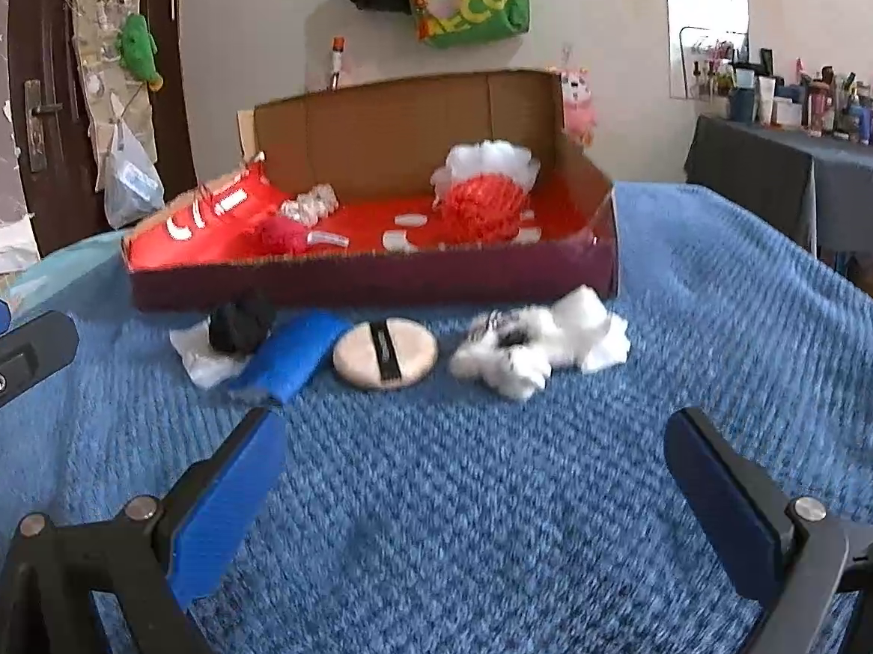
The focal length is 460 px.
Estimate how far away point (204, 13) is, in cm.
126.9
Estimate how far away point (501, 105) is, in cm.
46.4
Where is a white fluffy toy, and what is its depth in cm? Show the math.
Pixel: (511, 349)
Edges: (455, 376), (616, 315)
Apparent size = √((616 - 455)² + (376 - 315)²) = 172 px
Physical size ≈ 8.3 cm
Distance from the camera = focal length × physical size / apparent size = 460 × 8.3 / 172 = 22.2 cm
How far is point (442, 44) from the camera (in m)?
1.185
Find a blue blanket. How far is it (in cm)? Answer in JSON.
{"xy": [454, 556], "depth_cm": 12.6}
